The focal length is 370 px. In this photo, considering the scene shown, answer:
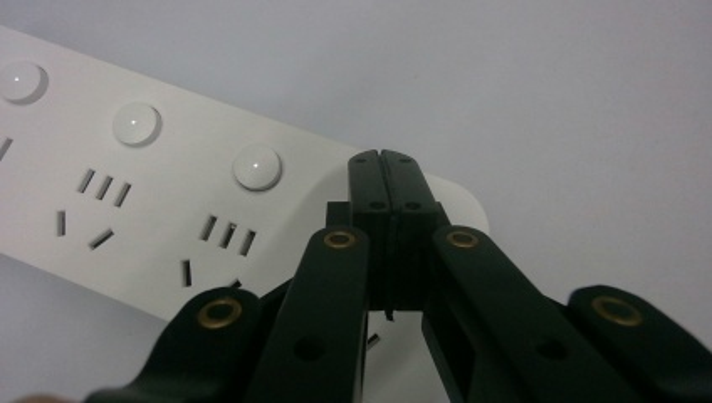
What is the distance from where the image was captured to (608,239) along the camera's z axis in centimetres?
13.7

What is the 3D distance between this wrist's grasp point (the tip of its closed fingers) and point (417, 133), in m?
0.049

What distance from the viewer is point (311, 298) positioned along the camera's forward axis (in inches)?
2.39

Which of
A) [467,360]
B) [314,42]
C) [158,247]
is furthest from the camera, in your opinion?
[314,42]

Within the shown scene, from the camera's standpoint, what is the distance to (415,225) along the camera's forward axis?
0.083m

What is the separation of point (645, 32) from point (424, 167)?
0.384 ft

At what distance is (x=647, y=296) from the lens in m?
0.132

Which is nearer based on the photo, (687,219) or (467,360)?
(467,360)

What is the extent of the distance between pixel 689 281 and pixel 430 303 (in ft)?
0.391

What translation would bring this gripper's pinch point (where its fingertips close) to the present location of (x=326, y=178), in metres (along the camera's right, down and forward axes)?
(-0.019, -0.009, 0.002)

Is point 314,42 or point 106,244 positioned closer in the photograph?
point 106,244

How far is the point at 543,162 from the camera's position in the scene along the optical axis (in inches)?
5.70

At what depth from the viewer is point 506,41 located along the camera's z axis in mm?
157

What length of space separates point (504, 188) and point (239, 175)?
9.9 cm

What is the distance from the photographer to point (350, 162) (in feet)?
0.373

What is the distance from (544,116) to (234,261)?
0.433 ft

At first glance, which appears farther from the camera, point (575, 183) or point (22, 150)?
point (575, 183)

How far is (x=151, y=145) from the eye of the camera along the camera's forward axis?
116mm

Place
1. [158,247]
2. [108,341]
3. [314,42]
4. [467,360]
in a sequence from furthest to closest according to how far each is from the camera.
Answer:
[314,42]
[108,341]
[158,247]
[467,360]

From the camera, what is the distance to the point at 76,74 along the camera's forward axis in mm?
122

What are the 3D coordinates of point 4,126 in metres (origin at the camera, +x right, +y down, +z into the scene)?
(-0.114, -0.024, 0.117)

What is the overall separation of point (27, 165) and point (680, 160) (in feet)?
0.773

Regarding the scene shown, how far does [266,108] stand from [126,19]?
3.11 inches

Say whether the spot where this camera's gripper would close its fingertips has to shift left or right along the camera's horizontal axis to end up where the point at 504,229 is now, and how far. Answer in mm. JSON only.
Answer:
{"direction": "right", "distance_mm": 47}

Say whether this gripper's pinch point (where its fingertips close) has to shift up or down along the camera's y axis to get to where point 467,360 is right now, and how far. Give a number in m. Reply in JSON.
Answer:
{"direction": "down", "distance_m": 0.026}

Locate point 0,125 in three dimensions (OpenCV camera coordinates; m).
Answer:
(-0.115, -0.025, 0.117)

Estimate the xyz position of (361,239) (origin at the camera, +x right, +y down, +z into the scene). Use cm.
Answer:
(0.1, 0.8, 7.7)
